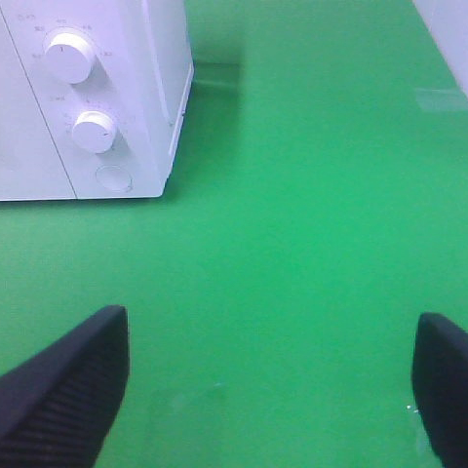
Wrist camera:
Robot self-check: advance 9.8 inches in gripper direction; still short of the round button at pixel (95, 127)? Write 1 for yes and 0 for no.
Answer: 1
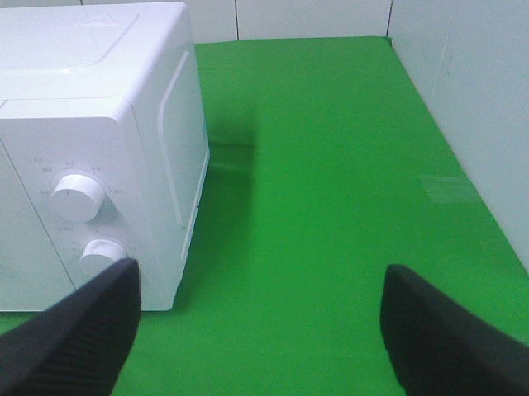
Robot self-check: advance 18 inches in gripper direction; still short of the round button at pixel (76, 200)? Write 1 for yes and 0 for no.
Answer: 0
